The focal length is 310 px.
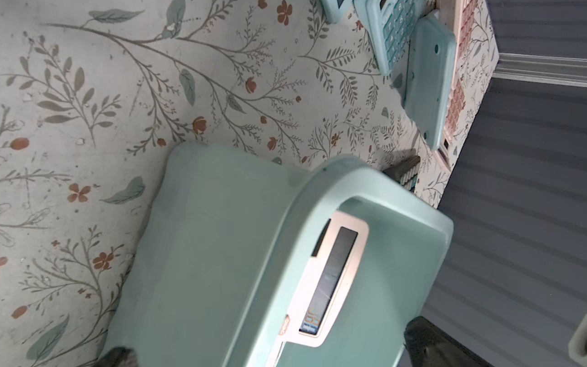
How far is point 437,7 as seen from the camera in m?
0.411

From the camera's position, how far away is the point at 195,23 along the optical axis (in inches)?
7.77

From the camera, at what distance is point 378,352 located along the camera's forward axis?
275mm

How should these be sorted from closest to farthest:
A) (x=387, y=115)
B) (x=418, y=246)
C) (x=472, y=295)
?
(x=418, y=246)
(x=387, y=115)
(x=472, y=295)

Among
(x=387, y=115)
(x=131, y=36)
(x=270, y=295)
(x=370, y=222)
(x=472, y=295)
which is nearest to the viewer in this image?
(x=270, y=295)

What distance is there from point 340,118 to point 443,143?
0.273 metres

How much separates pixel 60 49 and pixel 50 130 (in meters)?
0.040

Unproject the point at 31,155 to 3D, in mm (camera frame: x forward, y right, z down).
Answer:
(156, -140, -14)

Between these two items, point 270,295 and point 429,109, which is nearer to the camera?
point 270,295

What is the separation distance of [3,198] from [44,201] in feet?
0.058

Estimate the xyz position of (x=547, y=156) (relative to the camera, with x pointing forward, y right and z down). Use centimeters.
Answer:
(68.4, 53.7, -5.4)

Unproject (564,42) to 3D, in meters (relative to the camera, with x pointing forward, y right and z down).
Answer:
(0.626, 0.519, -0.254)

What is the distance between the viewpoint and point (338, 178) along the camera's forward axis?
4.28 inches

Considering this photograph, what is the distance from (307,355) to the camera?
309 mm

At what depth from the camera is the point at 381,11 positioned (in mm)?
289

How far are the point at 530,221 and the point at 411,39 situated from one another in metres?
0.520

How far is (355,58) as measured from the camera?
0.330 metres

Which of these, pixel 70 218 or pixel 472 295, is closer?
pixel 70 218

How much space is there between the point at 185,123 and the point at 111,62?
58 mm

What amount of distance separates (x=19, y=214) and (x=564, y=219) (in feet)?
2.804

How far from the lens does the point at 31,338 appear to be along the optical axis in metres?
0.183

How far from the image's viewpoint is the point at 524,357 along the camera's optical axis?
2.137 ft
